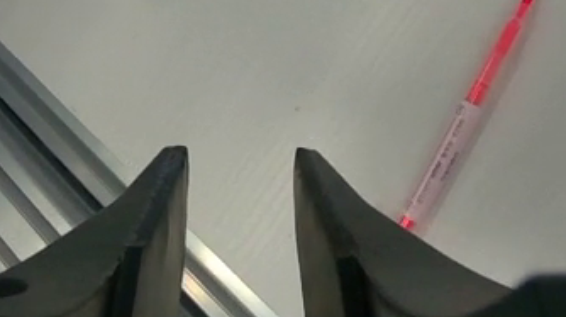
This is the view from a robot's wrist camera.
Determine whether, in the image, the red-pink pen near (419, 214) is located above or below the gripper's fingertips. The red-pink pen near (419, 214) appears below the gripper's fingertips in the image.
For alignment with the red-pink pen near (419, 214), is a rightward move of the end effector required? Yep.
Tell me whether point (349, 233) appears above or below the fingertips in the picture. In the picture, point (349, 233) is below the fingertips.
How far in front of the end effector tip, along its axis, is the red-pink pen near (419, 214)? Depth-wise, along the approach, the red-pink pen near (419, 214) lies in front of the fingers by 41 mm.
